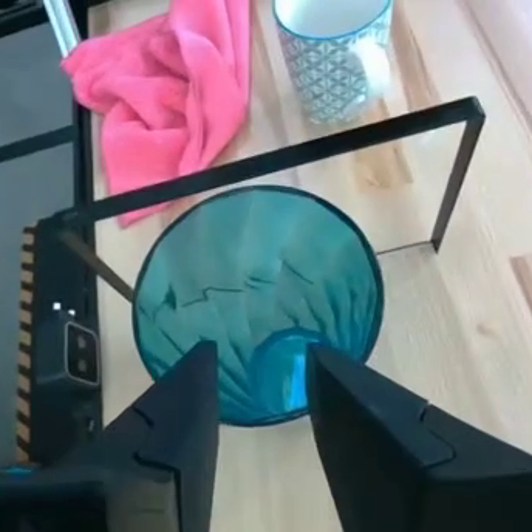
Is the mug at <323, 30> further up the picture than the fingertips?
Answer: Yes
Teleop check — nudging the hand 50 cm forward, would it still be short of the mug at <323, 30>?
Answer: No
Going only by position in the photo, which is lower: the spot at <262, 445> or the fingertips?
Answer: The spot at <262, 445>
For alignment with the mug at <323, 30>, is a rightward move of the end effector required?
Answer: Yes
